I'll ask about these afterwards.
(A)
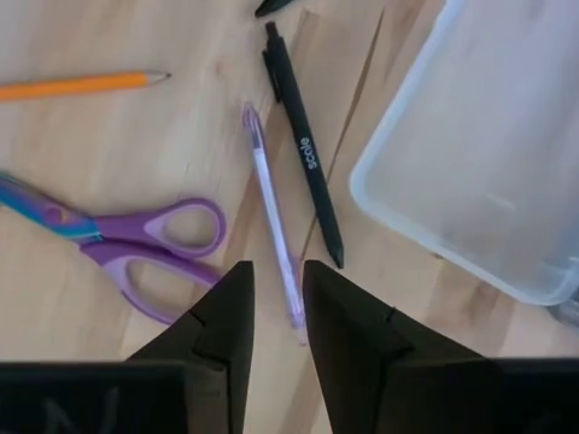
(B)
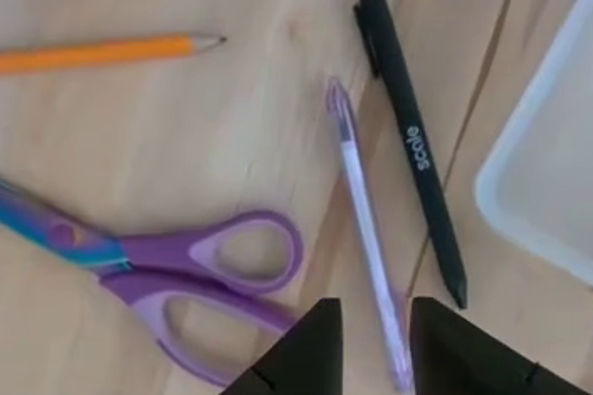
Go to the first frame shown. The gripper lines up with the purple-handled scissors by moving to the left.
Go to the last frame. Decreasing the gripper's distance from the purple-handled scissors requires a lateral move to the left.
